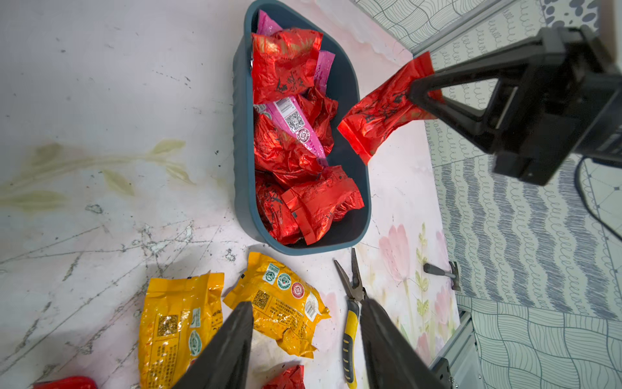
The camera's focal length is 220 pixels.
- Should the robot move its gripper left or right to get away from the dark blue-grey rounded plastic tub located at column 344, row 234?
- left
- To back off from the yellow bag located at column 290, row 310, should the gripper slide right or left?
- right
- If the gripper moves 20 cm forward, will its fingertips overshoot the yellow bag located at column 290, row 310? Yes or no?
- yes
- The dark blue-grey rounded plastic tub located at column 344, row 234 stays where it is. Does the red tea bag located at column 286, row 53 need to move up or down in the image to get there?
- down
- Which way along the left-right axis of the frame is the hand from the red tea bag located at column 286, row 53?
- right
